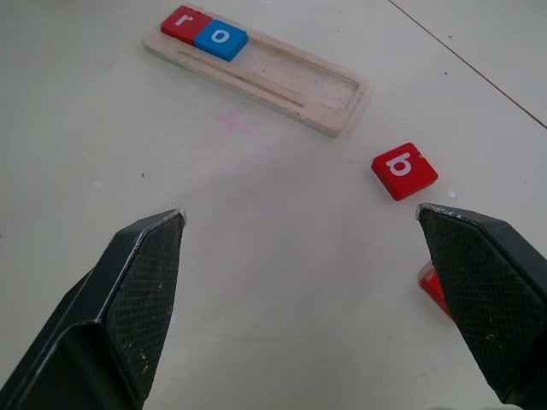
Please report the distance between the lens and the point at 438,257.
About 4 inches
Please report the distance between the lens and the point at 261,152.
About 9 inches
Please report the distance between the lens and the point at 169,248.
About 4 inches
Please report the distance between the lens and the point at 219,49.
About 10 inches
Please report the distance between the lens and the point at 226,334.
About 6 inches
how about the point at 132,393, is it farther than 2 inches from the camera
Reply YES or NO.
YES
